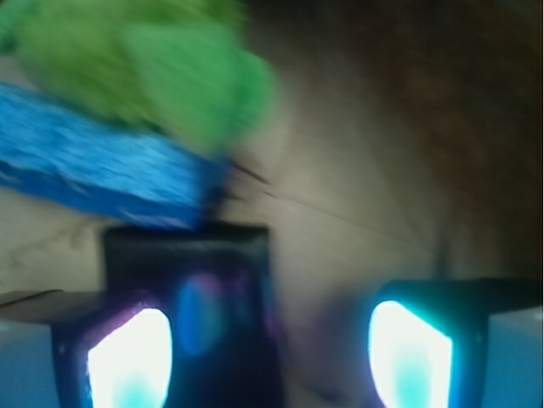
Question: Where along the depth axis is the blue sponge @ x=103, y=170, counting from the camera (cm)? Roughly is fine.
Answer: Roughly 5 cm from the viewpoint.

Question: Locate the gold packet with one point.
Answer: I don't see a gold packet.

